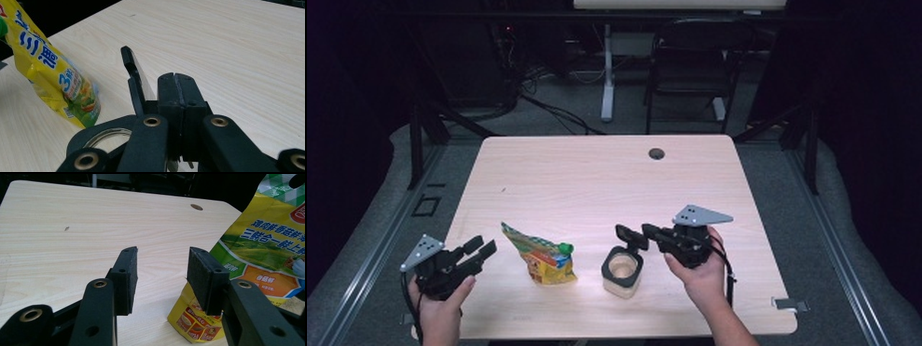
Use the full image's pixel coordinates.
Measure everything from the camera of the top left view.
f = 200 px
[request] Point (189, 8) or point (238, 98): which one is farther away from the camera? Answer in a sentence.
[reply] In terms of distance to the camera, between point (189, 8) and point (238, 98) the larger belongs to point (189, 8).
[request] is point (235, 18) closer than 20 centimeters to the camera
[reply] Nope
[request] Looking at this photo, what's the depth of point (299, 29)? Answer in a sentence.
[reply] Measured from the camera, point (299, 29) is 36.9 centimeters away.
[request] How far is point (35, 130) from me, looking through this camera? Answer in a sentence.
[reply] Looking through the camera, point (35, 130) is about 30.7 centimeters away.
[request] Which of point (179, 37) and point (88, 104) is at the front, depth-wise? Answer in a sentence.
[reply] Looking at point (179, 37) and point (88, 104), the camera sits closer to point (88, 104).
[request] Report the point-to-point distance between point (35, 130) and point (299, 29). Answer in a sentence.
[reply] The Euclidean distance from point (35, 130) to point (299, 29) measures 48.9 centimeters.
